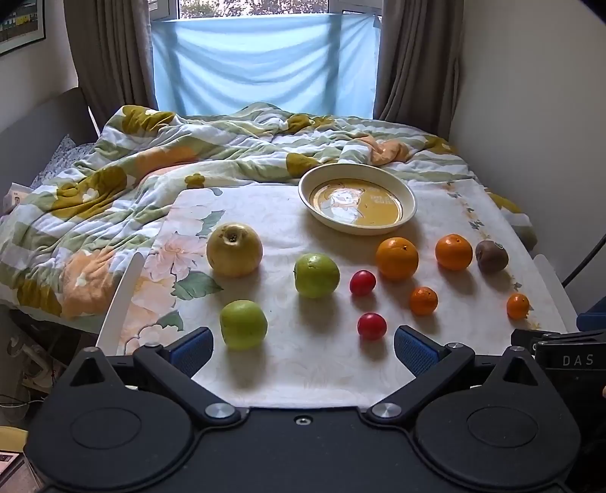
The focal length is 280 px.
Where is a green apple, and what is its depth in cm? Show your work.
Position in the image: (316, 272)
Opposite edges: (294, 275), (339, 275)
Span in pixels = 339 - 294 = 45 px
Physical span ≈ 5.1 cm
Depth = focal length * physical span / span in pixels = 280 * 5.1 / 45 = 31.7 cm
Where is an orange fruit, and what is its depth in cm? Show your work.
Position in the image: (396, 257)
Opposite edges: (392, 238), (402, 279)
Span in pixels = sqrt((402 - 392)^2 + (279 - 238)^2) = 42 px
Physical span ≈ 5.3 cm
Depth = focal length * physical span / span in pixels = 280 * 5.3 / 42 = 35.3 cm
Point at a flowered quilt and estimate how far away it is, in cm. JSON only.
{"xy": [68, 244], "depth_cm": 63.2}
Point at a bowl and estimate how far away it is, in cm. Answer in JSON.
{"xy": [318, 177], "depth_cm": 49.0}
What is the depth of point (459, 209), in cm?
48.0
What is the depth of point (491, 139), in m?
0.955
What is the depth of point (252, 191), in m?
0.490
